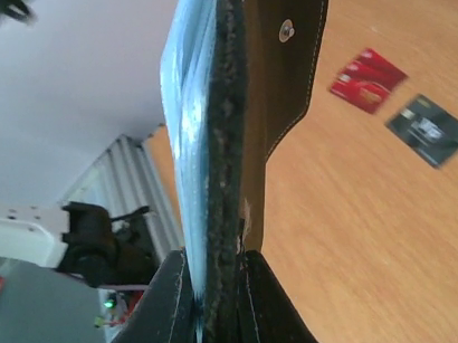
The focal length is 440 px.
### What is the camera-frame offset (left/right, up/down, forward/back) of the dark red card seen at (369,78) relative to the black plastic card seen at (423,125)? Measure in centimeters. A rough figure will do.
left 3 cm / up 6 cm / forward 8 cm

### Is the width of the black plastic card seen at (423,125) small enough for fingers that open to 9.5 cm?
yes

